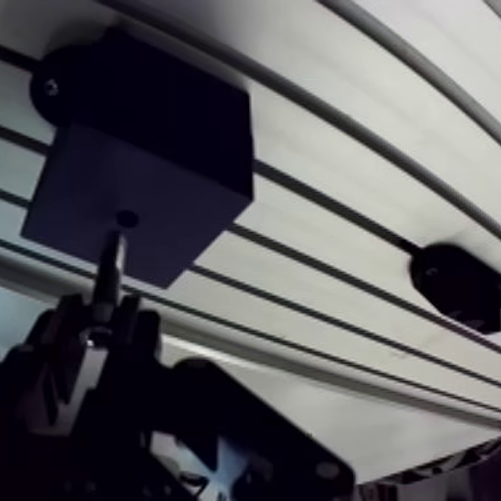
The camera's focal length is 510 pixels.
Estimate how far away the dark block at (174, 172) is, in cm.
19.1
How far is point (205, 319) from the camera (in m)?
0.405
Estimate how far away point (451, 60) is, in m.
0.204
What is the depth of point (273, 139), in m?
0.255
